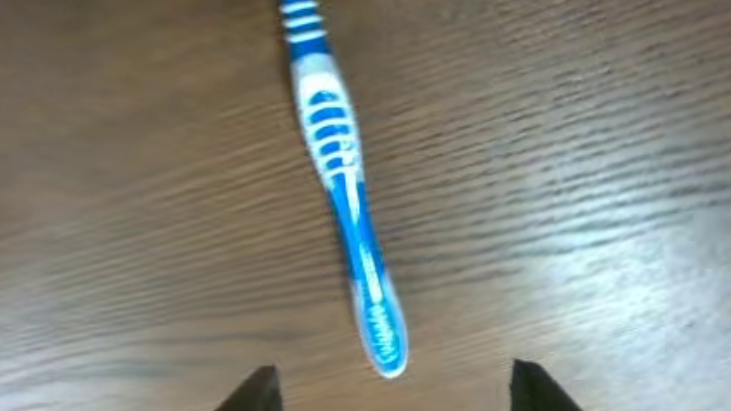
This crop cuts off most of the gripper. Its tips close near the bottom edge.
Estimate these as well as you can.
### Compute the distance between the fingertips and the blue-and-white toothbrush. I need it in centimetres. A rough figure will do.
8 cm.

